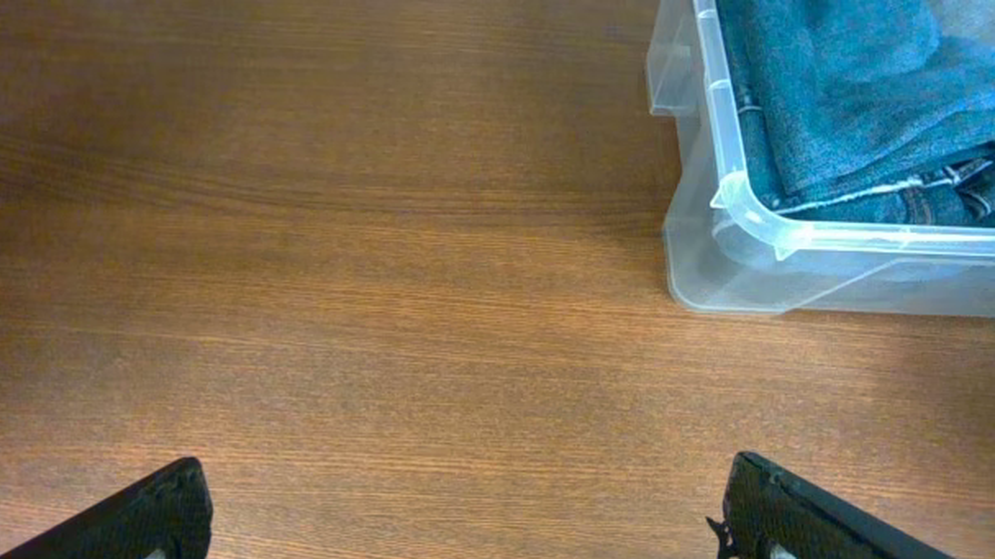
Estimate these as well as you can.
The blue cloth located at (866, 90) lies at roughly 28.4 cm from the camera.
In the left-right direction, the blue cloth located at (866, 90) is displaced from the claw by 21.3 cm to the right.
